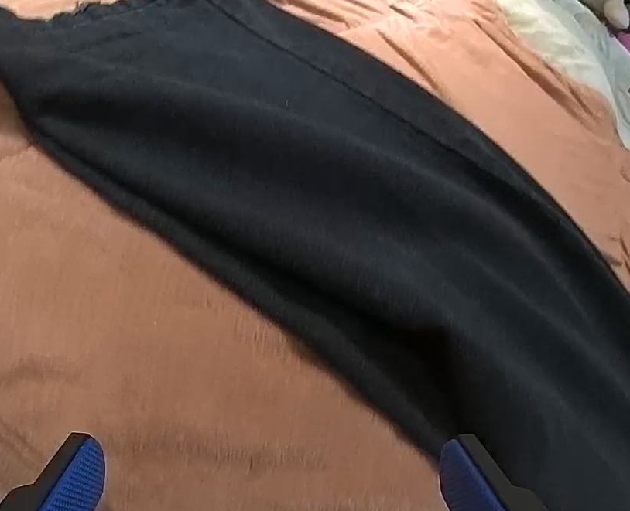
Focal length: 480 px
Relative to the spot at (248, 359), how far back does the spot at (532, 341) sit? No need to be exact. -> ~8 centimeters
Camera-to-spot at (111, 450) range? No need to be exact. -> ~11 centimeters
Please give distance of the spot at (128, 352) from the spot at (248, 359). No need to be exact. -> ~4 centimeters
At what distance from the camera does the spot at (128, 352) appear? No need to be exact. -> ~13 centimeters
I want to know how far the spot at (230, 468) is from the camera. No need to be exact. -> ~13 centimeters
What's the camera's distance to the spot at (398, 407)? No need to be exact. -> ~16 centimeters
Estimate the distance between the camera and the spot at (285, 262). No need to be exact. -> ~17 centimeters
